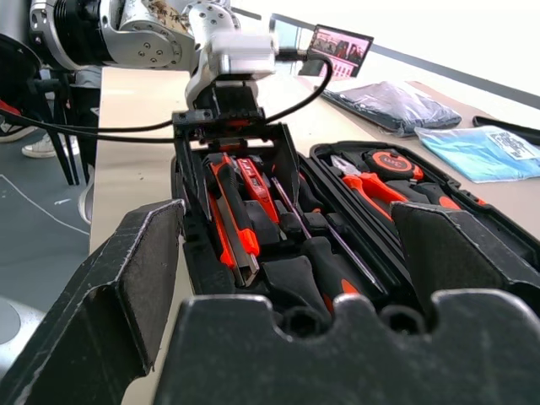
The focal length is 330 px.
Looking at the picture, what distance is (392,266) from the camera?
0.237m

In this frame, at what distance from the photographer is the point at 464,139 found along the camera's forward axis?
529mm

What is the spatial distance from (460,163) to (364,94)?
229 mm

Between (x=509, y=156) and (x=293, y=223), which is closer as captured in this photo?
(x=293, y=223)

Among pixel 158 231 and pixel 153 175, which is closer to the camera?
pixel 158 231

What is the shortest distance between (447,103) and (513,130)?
0.502 feet

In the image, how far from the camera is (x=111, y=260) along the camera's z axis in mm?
62

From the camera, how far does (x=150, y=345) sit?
0.227 ft

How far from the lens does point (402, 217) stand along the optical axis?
0.319 ft

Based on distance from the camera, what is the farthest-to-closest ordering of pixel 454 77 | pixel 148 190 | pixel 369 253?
pixel 454 77 > pixel 148 190 > pixel 369 253

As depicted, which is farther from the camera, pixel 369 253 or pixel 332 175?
pixel 332 175

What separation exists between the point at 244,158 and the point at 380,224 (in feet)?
0.473

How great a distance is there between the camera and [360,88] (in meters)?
0.651

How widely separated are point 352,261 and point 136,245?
0.209 m

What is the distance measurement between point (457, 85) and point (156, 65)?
841mm

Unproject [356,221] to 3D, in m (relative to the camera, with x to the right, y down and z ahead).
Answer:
(0.073, 0.018, 0.269)

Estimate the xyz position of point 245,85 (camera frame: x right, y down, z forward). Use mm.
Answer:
(-17, -90, 266)

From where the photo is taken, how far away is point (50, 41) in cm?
28.6

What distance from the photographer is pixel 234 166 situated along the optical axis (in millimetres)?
311

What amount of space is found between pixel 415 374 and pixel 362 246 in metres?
0.226

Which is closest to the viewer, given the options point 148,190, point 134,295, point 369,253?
point 134,295

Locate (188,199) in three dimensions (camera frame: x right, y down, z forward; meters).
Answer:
(-0.060, 0.001, 0.257)

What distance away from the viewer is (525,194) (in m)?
0.441
